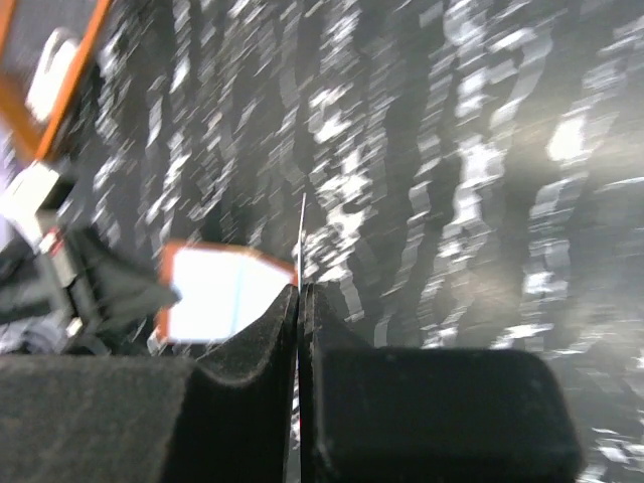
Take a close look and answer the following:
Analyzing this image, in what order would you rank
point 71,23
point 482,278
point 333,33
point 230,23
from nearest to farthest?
point 482,278 < point 333,33 < point 230,23 < point 71,23

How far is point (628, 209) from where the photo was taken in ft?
0.826

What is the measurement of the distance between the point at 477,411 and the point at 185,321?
41.4cm

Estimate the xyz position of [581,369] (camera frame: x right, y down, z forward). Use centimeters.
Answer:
(18.5, 8.9, 28.0)

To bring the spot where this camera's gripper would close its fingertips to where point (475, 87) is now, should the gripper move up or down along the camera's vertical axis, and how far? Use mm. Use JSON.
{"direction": "up", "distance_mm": 131}

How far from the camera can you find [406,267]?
331 mm

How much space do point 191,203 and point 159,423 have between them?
0.435 metres

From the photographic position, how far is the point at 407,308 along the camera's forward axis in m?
0.337

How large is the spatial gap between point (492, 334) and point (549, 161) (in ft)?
0.440

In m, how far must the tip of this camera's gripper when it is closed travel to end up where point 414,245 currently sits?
0.195

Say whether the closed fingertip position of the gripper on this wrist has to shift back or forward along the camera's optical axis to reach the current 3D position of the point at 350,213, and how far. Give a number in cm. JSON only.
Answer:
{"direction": "forward", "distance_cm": 19.9}

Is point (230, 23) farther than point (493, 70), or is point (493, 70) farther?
point (230, 23)

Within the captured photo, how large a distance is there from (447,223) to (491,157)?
58 millimetres

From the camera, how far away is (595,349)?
274mm

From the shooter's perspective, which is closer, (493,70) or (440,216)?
(493,70)

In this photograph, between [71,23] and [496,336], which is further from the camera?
[71,23]

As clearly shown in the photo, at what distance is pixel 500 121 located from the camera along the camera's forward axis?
10.98 inches

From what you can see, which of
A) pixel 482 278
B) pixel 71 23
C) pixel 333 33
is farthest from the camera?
pixel 71 23

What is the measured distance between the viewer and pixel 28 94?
21.73 inches

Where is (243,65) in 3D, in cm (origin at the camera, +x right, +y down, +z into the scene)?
(-7.6, -17.2, 37.7)

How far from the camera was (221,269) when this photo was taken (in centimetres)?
41.2

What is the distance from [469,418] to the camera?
3.1cm

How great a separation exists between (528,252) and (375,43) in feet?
0.651

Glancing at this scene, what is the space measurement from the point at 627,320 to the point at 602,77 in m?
0.159

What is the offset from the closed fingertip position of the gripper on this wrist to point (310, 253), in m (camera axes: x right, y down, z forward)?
(-0.004, -0.009, 0.225)

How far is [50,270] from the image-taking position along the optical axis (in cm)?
35.1

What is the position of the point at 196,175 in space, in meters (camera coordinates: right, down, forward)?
(-0.137, -0.076, 0.429)
